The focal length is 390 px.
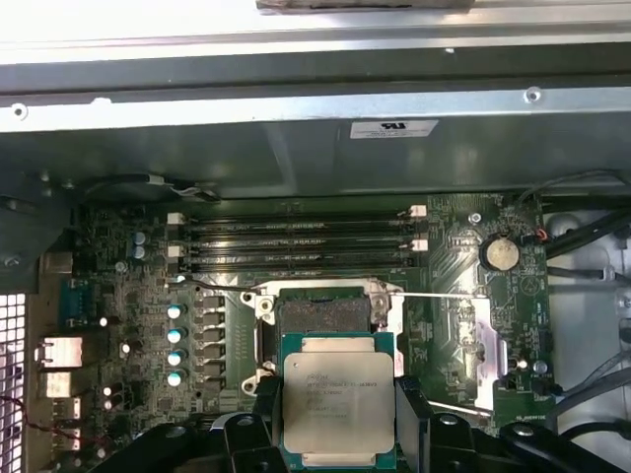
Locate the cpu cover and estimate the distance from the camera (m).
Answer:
[487, 363], 0.198 m

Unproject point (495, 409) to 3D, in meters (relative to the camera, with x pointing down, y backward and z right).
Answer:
(0.104, -0.240, 0.113)

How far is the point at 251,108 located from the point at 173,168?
0.103 m

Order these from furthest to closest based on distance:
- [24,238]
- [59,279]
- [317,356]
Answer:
[59,279], [24,238], [317,356]

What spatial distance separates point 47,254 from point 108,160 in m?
0.097

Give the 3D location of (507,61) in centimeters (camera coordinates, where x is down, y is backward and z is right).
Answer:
(-4.7, -10.2, 5.1)

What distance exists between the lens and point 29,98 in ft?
0.348

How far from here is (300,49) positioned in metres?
0.105

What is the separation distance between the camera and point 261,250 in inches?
9.80

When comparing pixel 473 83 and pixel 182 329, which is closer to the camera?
pixel 473 83

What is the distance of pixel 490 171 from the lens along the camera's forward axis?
0.668 ft

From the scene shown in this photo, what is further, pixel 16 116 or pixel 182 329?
pixel 182 329

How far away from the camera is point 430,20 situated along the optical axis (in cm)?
10.3

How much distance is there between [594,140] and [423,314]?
13.3 centimetres

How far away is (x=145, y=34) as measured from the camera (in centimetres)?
10.6

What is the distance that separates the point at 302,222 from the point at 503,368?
13.8 cm

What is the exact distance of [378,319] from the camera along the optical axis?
241 millimetres

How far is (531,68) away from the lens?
0.102 meters
